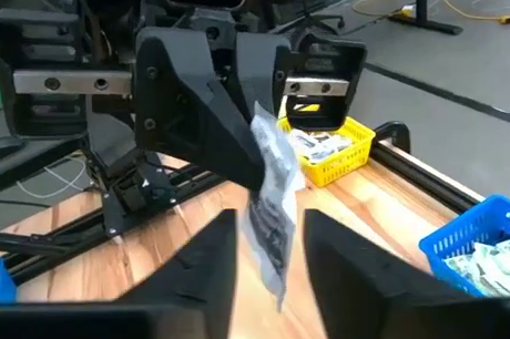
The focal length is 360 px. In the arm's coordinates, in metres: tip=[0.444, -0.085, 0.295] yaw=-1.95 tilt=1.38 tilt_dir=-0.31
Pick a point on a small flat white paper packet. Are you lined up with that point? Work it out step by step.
Small flat white paper packet: at (269, 211)
Going straight down, the gripper lands at: (278, 232)
Offset right in the image ≈ -0.002 m
Offset up in the image ≈ 0.007 m
Image right, in the arm's axes = (cos(yaw), sin(yaw)) = (cos(-1.95), sin(-1.95)) = (-0.370, -0.929)
Image up, in the arm's axes = (-sin(yaw), cos(yaw)) = (0.929, -0.370)
Move = offset right · image right + offset up · image up = -0.002 · (-0.370, -0.929) + 0.007 · (0.929, -0.370) = (0.007, -0.001) m
Goal = tip + move = (0.444, -0.085) + (0.007, -0.001) = (0.451, -0.086) m
Distance to move = √(0.007² + (-0.001)²) = 0.007 m
Lined up (within 0.02 m)? 0.007 < 0.02, so yes
